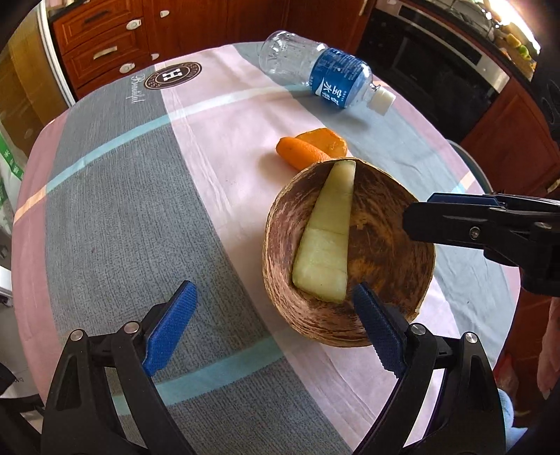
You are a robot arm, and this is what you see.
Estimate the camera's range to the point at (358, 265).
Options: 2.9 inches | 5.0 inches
5.0 inches
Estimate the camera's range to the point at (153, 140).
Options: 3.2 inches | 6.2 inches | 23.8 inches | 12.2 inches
6.2 inches
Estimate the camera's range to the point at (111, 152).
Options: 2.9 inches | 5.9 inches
5.9 inches
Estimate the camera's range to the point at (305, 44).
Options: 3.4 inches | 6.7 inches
6.7 inches
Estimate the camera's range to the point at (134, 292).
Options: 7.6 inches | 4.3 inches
4.3 inches
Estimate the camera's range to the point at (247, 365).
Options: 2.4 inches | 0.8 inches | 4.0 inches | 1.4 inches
4.0 inches
